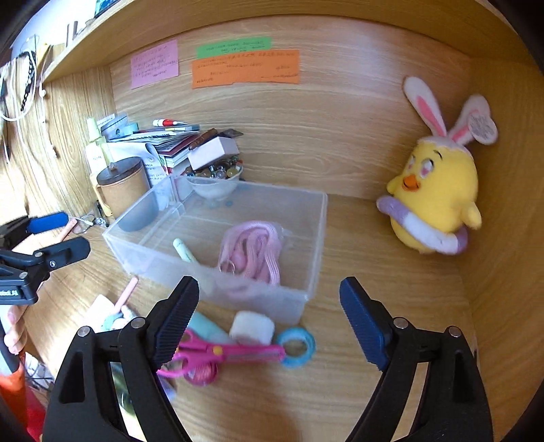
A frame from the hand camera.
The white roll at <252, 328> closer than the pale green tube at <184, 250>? yes
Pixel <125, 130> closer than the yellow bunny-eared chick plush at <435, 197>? no
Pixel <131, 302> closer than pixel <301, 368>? no
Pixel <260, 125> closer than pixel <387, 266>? no
